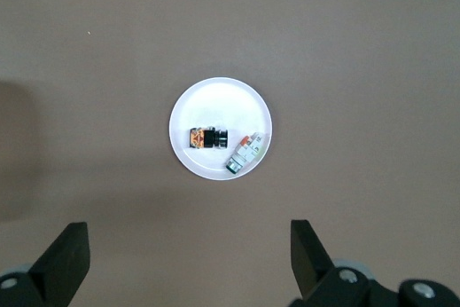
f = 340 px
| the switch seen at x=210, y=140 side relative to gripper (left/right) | right |
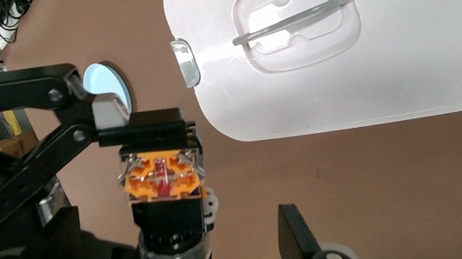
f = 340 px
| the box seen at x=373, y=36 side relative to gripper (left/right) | right |
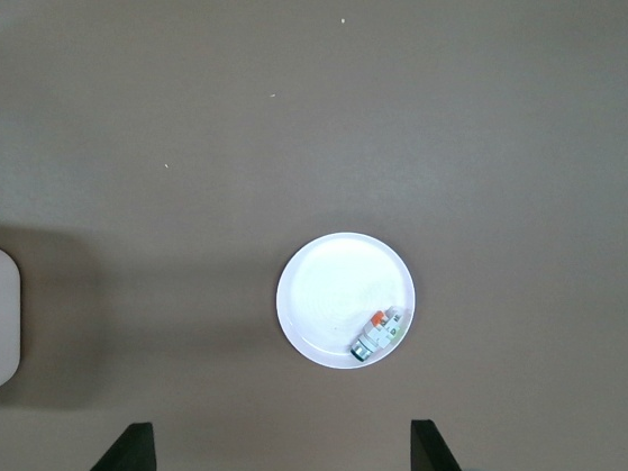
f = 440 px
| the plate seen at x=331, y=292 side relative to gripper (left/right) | right |
